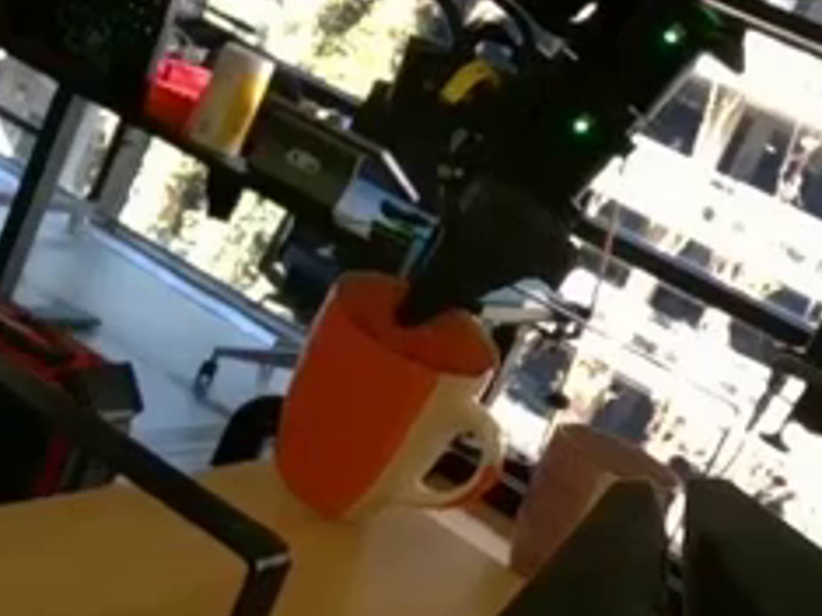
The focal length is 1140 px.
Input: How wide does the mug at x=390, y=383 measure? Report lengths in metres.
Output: 0.095
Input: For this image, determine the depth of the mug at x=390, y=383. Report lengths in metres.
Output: 0.546
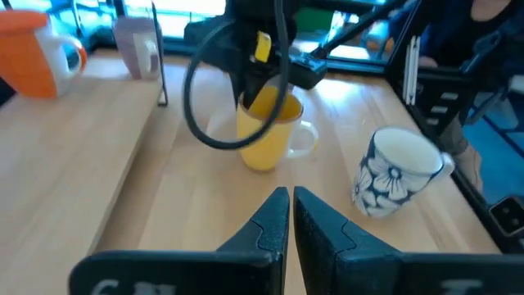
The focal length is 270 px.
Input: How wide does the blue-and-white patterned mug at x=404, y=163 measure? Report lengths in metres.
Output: 0.117
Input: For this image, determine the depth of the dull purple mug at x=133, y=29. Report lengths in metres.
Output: 0.487
